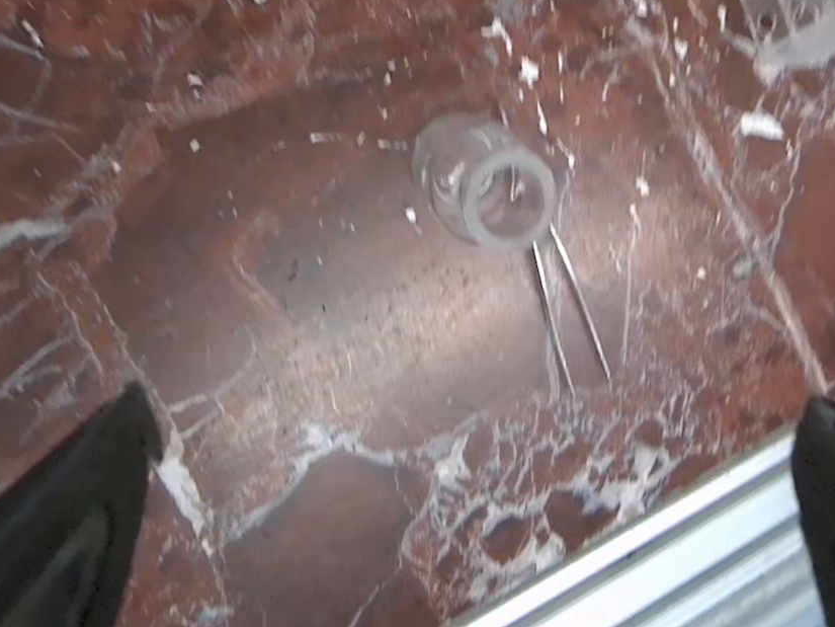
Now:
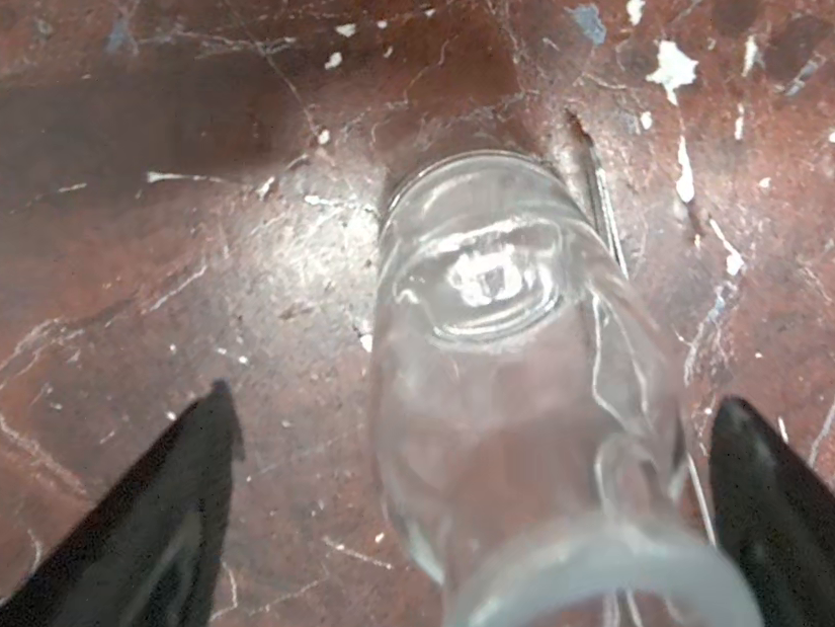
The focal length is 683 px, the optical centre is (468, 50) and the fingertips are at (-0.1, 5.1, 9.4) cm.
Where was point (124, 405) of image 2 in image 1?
[298, 256]
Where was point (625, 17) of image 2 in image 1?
[505, 51]
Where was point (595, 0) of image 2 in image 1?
[492, 45]
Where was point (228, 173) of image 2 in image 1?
[345, 134]
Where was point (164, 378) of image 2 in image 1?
[317, 239]
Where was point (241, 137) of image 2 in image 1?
[350, 116]
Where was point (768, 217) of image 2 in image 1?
[582, 137]
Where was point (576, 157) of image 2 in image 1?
[493, 114]
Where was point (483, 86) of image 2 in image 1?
[450, 85]
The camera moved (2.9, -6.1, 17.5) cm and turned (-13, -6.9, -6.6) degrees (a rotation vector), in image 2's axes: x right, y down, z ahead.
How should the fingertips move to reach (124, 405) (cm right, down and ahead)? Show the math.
Same point in image 1: (298, 256)
Lens distortion: small
With the camera's turn undone = (298, 256) rotated by (13, 6.9, 6.6) degrees = (376, 78)
Parallax in y = 78 − 405 = -327 px
Pixels from centre = 78 − 50 = 28 px
Depth = (focal length × move down − pixels from centre × move ahead) ÷ parallax = (683 × (-6.1) − 28 × 17.5) ÷ (-327) = (-4166.3 − 490) ÷ (-327) = -4656.3 ÷ (-327) = 14.2 cm
Right of the camera ≈ -7.1 cm
Down from the camera ≈ 7.0 cm
Offset = (right, down, depth) − fingertips = (-7.1, 7.0, 14.2) − (-0.1, 5.1, 9.4) = (-7.0, 1.9, 4.8) cm
Is that point where the fingertips would close? no
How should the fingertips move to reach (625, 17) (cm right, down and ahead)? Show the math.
Same point in image 1: (505, 51)
Lens distortion: small
With the camera's turn undone = (505, 51) rotated by (13, 6.9, 6.6) degrees = (599, -98)
Parallax in y = -98 − 17 = -115 px
Pixels from centre = -98 − 50 = -148 px
Depth = (focal length × move down − pixels from centre × move ahead) ÷ parallax = (683 × (-6.1) − (-148) × 17.5) ÷ (-115) = (-4166.3 − (-2590)) ÷ (-115) = -1576.3 ÷ (-115) = 13.7 cm
Right of the camera = (x − centre x) × depth ÷ focal length = (625 − 468) × 13.7 ÷ 683 = 3.1 cm
Down from the camera = (y − centre y) × depth ÷ focal length = (17 − 50) × 13.7 ÷ 683 = -0.7 cm
Offset = (right, down, depth) − fingertips = (3.1, -0.7, 13.7) − (-0.1, 5.1, 9.4) = (3.2, -5.8, 4.3) cm
Is that point where the fingertips would close? no
